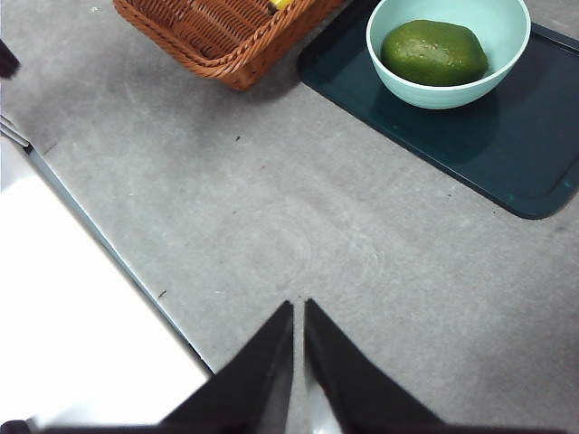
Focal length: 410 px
How much further away from here is the surface at (x=79, y=142) than the surface at (x=170, y=40) (mm)? Answer in JSON. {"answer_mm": 67}
What's the distance to the surface at (x=485, y=85) from the camera position (mm)? Answer in JSON. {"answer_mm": 296}
The surface at (x=243, y=264) to the surface at (x=170, y=40), how far (mm)? Answer in JSON. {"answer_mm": 210}
Range to the surface at (x=531, y=79) (mm)? Answer in JSON. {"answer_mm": 346}
Which is the far one, the surface at (x=353, y=130) or the surface at (x=317, y=312)? Answer in JSON. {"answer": "surface at (x=353, y=130)"}
The surface at (x=243, y=264) is how far from the camera (mm)? Answer in JSON. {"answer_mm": 338}
